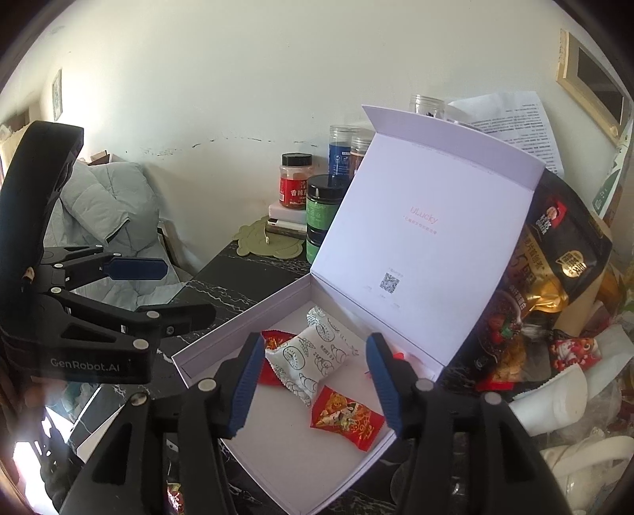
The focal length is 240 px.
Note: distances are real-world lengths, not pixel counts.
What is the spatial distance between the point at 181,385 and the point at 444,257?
359 millimetres

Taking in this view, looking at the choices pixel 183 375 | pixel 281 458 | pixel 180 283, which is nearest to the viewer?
pixel 281 458

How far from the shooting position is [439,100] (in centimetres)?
26.1

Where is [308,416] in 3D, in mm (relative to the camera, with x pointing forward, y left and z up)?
(245, 8, -163)

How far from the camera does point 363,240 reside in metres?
0.30

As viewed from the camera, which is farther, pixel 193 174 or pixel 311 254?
pixel 193 174

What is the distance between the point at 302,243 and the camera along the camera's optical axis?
501 millimetres

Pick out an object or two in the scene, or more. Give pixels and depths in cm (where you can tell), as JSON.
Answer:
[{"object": "red wrapper", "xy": [274, 341]}, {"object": "white packet", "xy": [313, 357], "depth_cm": 25.4}, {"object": "table", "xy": [238, 277], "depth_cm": 42.3}]

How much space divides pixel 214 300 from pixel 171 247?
64.3 centimetres

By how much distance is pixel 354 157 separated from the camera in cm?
35.6

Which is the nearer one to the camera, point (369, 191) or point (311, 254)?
point (369, 191)

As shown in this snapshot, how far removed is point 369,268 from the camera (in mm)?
295

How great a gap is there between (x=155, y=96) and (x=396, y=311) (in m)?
0.83

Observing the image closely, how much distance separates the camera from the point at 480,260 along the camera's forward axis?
0.22 metres

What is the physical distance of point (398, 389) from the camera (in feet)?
0.25

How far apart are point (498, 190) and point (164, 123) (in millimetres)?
802

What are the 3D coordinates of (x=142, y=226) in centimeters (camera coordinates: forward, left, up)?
(66.1, 57.9, 15.9)

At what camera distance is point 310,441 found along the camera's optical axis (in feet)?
0.73
